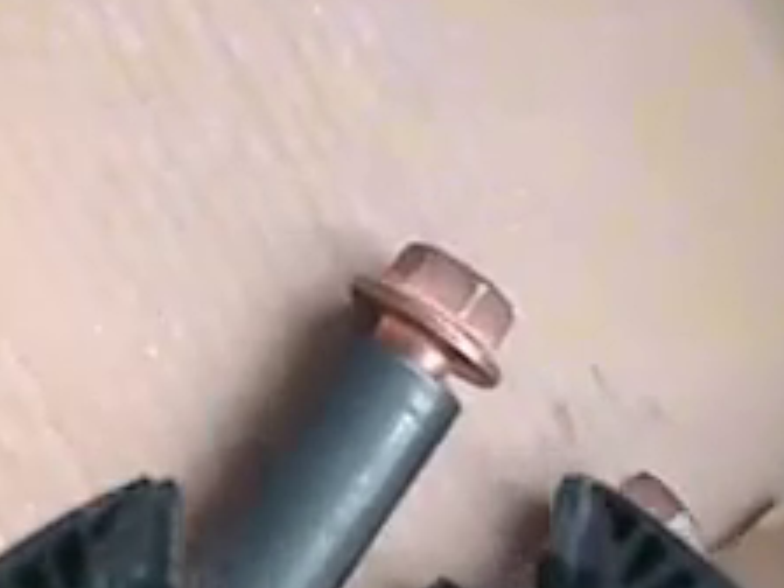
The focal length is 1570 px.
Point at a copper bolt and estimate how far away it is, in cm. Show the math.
Position in the image: (435, 313)
Edges: (380, 276), (497, 348)
Size in pixels = √((497 − 380)² + (348 − 276)²) = 137 px
True size ≈ 1.6 cm
Depth = focal length × true size / size in pixels = 1570 × 1.6 / 137 = 18.3 cm
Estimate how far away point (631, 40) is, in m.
0.210
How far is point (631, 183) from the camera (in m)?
0.209
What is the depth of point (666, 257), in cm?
21.0
